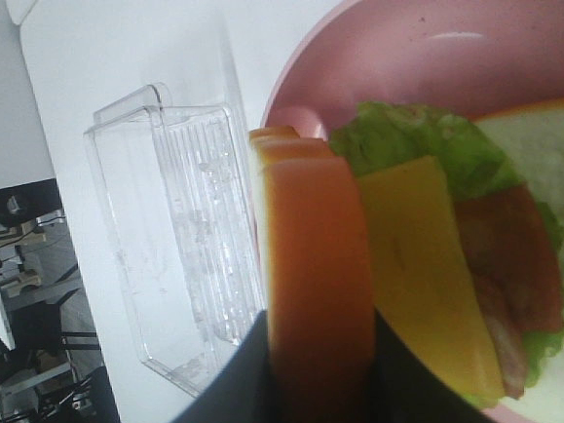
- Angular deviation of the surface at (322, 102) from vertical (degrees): 46
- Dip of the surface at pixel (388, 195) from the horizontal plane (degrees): 9
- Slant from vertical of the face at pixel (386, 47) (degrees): 62
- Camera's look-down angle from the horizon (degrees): 35
